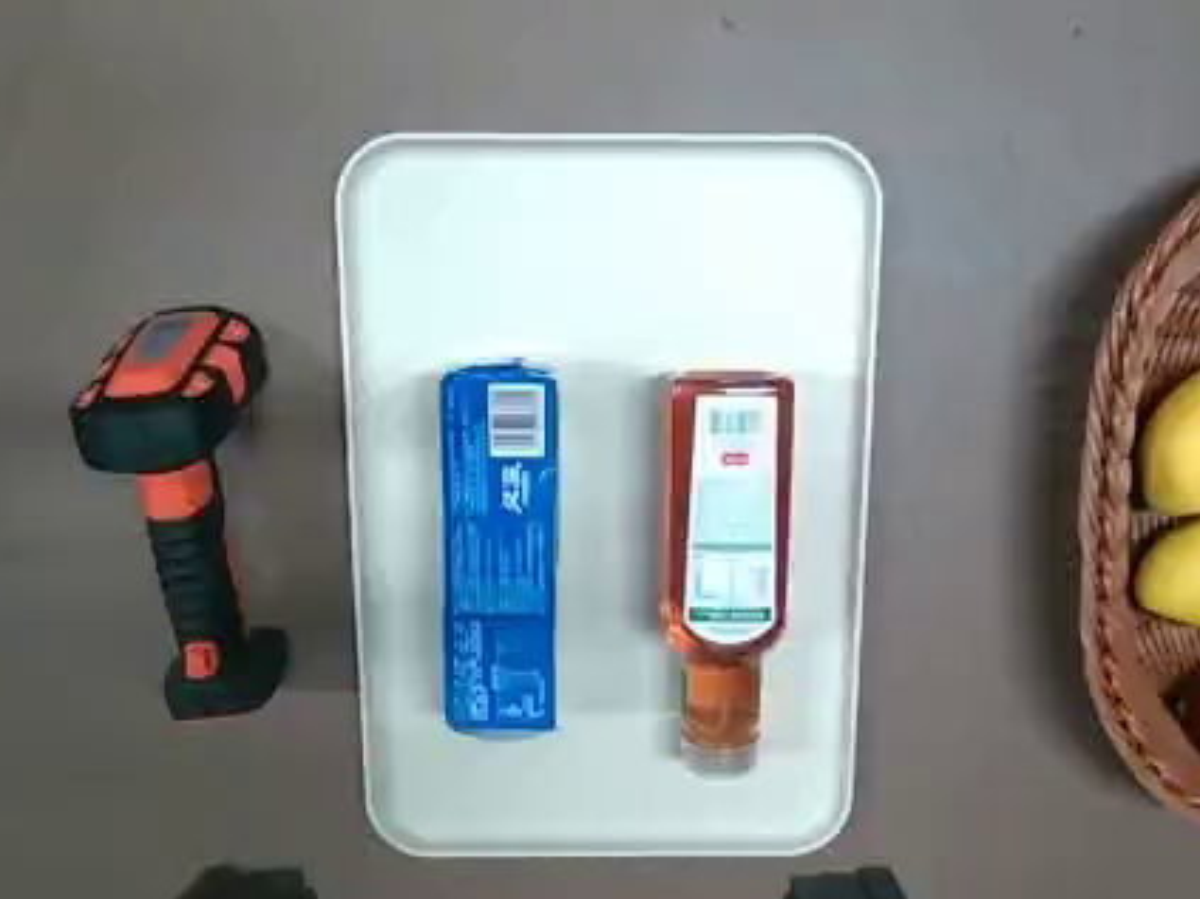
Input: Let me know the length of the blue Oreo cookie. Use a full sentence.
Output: The estimate for the length of the blue Oreo cookie is 17 centimetres.
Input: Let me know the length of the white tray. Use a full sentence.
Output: The estimate for the length of the white tray is 38 centimetres.
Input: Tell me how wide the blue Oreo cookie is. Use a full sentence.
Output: The true width of the blue Oreo cookie is 5 centimetres.
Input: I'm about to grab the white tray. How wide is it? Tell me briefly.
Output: The white tray is roughly 27 centimetres across.
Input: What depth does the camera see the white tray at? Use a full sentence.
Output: In this image, the depth of the white tray is roughly 54 centimetres.
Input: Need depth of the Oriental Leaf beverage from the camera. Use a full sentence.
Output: The estimated depth of the Oriental Leaf beverage from the camera is 51 centimetres.
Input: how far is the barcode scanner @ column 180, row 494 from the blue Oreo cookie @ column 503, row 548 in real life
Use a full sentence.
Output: A straight line from the blue Oreo cookie to the barcode scanner would be 15 centimetres long.
